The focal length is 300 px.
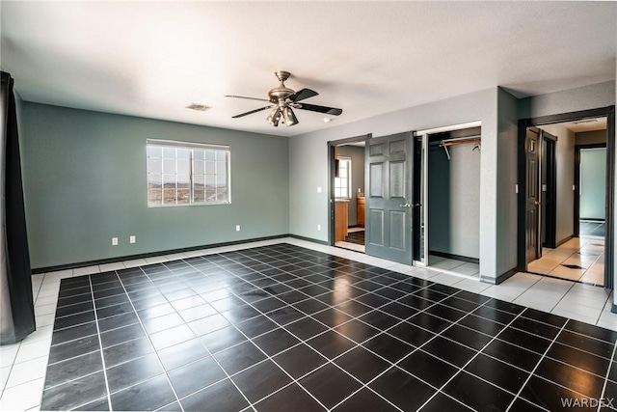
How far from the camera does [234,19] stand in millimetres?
2219

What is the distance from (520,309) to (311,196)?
4.42m

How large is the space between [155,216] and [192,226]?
2.28 feet

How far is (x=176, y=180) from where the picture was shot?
578 cm

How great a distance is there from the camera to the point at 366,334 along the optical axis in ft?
8.35

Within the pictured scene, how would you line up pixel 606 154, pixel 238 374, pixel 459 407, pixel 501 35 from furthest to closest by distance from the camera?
pixel 606 154 → pixel 501 35 → pixel 238 374 → pixel 459 407

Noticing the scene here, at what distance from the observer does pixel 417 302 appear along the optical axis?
10.6ft

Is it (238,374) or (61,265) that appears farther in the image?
(61,265)

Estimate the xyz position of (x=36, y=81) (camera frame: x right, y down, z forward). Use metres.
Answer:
(-3.15, -1.44, 3.45)

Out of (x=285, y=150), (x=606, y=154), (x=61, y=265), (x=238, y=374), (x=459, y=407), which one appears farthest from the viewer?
(x=285, y=150)

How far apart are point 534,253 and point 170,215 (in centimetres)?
640

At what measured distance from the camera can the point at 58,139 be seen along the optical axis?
4.50m

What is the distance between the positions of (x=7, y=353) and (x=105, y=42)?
103 inches

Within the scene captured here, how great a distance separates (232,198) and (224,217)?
46 cm

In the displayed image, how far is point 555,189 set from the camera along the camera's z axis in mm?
5711

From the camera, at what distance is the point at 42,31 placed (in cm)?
236

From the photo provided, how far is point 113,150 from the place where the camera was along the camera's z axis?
4965mm

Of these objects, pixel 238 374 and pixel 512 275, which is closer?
pixel 238 374

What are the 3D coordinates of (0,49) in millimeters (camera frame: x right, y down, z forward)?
(-2742, -1390, 2654)

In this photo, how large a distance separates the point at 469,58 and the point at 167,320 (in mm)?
3859

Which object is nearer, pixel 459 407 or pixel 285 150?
pixel 459 407

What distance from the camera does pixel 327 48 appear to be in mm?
2666

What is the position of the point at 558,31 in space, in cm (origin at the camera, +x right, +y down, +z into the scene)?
(201, -140, 239)
